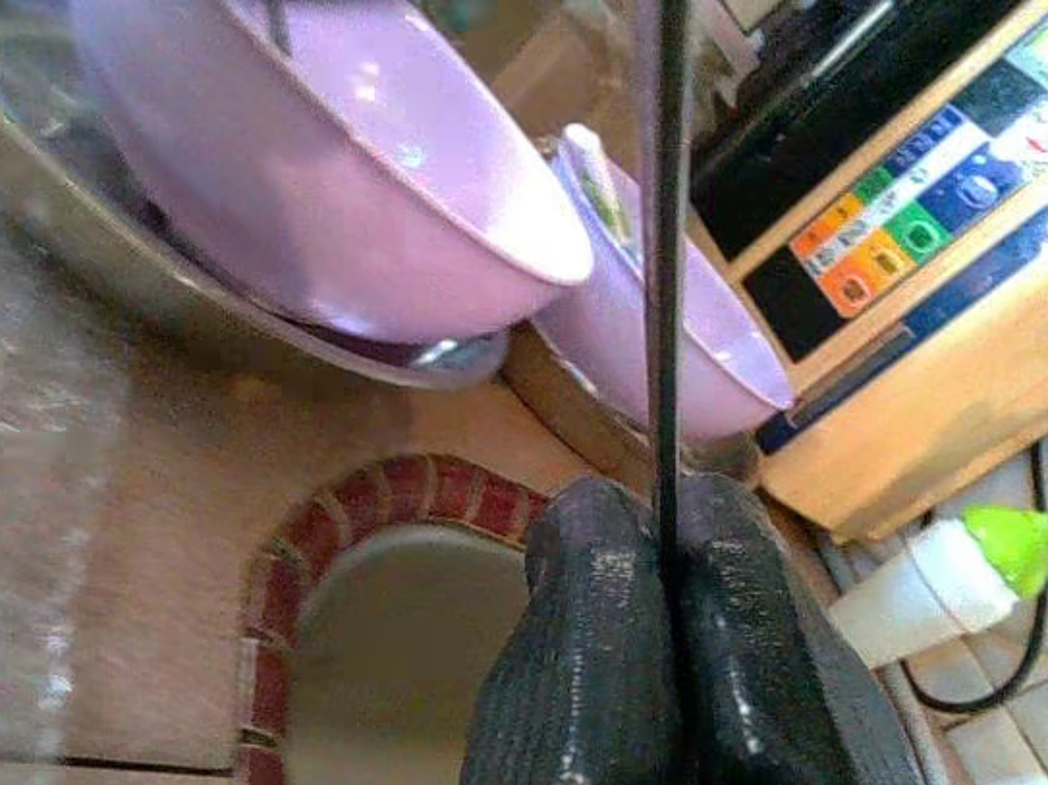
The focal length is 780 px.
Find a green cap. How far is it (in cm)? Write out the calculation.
Position in the image: (1018, 541)
Edge pixels: (1007, 585), (1016, 509)
Span in pixels = sqrt((1016 - 1007)^2 + (585 - 509)^2) = 77 px
Actual span ≈ 3.6 cm
Depth = focal length * actual span / span in pixels = 780 * 3.6 / 77 = 36.5 cm
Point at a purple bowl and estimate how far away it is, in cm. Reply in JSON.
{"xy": [352, 174], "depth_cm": 14.6}
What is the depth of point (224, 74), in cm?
13.5
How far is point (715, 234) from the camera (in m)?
0.447
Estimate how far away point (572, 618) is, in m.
0.066
